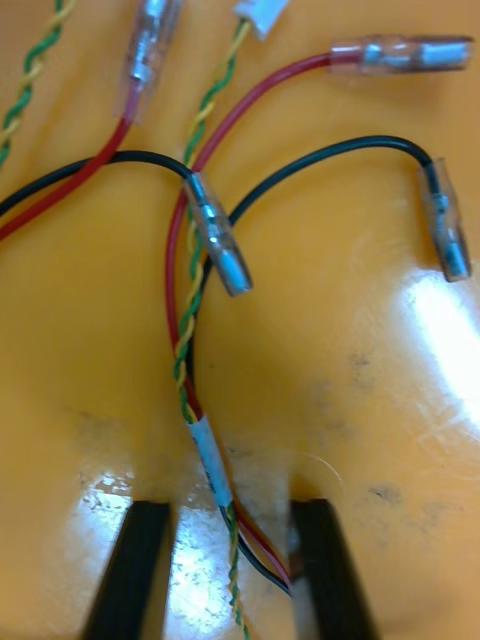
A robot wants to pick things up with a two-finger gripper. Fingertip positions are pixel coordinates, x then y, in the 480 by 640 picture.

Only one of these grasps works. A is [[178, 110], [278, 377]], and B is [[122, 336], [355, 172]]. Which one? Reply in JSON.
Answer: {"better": "B", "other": "slips"}

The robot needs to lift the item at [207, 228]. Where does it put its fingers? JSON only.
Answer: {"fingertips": [[154, 265], [288, 215]]}

